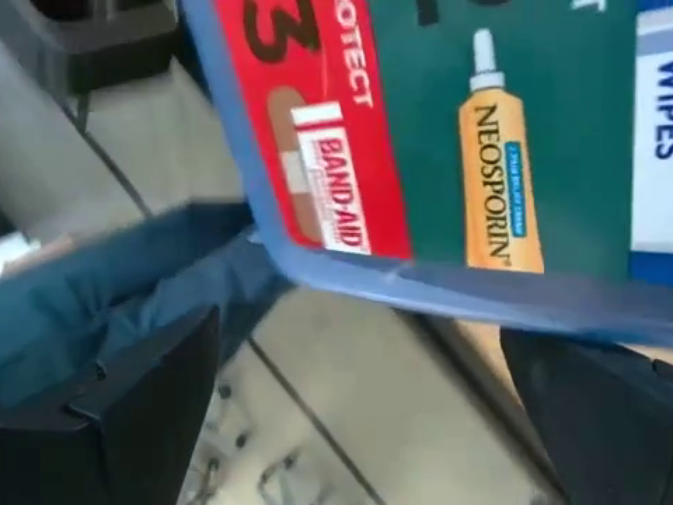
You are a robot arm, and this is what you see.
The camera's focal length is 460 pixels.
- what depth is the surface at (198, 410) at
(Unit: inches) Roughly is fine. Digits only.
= 4
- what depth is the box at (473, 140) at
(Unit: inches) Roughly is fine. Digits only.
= 3
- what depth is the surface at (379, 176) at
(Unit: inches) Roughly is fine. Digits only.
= 4
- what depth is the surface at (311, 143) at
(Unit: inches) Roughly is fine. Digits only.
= 4
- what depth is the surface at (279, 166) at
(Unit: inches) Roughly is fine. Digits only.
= 4
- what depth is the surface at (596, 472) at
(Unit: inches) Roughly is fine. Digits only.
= 3
